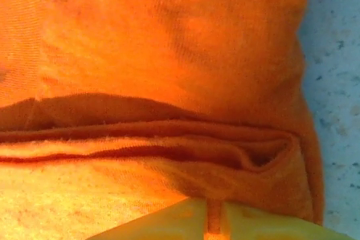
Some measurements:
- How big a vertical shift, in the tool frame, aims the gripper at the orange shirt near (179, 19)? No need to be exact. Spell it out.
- six centimetres up
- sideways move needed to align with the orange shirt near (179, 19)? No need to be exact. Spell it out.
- one centimetre left
